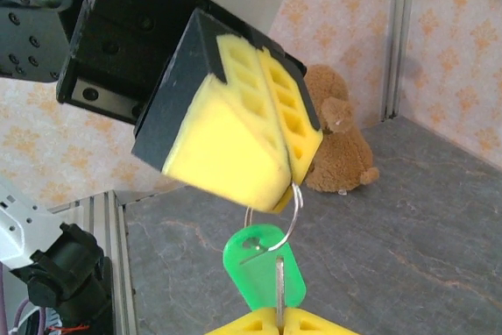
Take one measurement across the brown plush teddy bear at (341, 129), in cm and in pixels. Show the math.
Real size ≈ 21.1 cm
Endpoints: (341, 76), (342, 193)
Apparent size = √((342 - 341)² + (193 - 76)²) = 117 px
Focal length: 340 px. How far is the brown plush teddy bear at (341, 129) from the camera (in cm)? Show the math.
Distance = focal length × real size / apparent size = 340 × 21.1 / 117 = 61.3 cm
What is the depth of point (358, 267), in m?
0.525
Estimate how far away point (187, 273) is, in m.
0.550
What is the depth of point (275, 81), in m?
0.134
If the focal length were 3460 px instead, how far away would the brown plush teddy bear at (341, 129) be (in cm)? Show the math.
Distance = focal length × real size / apparent size = 3460 × 21.1 / 117 = 624.0 cm
